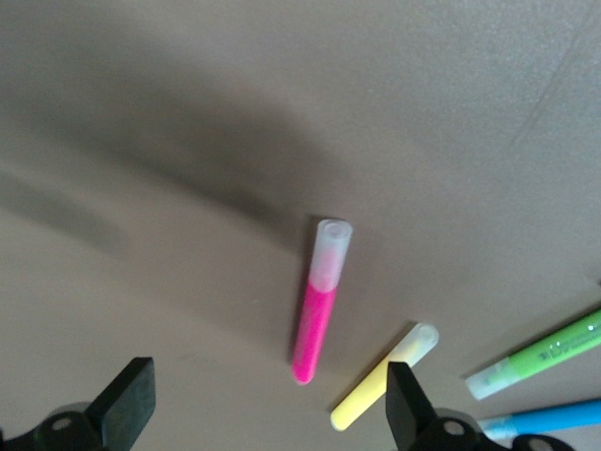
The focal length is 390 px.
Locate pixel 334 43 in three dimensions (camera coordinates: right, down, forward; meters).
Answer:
(0.011, -0.060, 0.131)

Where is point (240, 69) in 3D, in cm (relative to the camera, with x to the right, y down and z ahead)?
(-2.1, -5.4, 13.6)

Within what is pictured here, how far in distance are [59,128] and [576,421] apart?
15.40 inches

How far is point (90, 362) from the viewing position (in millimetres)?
259

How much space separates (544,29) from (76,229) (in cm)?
20.3

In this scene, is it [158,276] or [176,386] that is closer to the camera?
[158,276]

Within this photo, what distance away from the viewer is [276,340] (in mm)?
244

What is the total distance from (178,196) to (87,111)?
0.047 metres

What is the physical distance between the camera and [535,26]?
0.128 meters

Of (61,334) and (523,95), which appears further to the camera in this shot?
(61,334)

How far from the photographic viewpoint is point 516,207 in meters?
0.176

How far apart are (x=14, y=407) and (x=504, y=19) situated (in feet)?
1.312

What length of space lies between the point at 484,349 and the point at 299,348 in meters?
0.121

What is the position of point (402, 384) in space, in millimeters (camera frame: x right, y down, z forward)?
(34, 53, 129)

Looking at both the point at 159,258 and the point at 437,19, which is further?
the point at 159,258

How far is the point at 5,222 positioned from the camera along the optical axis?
0.180m

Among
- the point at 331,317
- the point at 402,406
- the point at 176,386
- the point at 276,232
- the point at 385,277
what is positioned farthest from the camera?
the point at 176,386

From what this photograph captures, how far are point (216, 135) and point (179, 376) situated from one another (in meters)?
0.192

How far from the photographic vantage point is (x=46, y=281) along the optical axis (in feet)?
0.679

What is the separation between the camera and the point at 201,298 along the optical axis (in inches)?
8.50

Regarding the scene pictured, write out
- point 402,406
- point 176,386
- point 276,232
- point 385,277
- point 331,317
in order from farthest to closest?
point 176,386 > point 331,317 > point 385,277 > point 276,232 > point 402,406

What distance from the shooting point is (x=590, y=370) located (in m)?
0.271

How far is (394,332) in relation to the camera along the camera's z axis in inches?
9.43
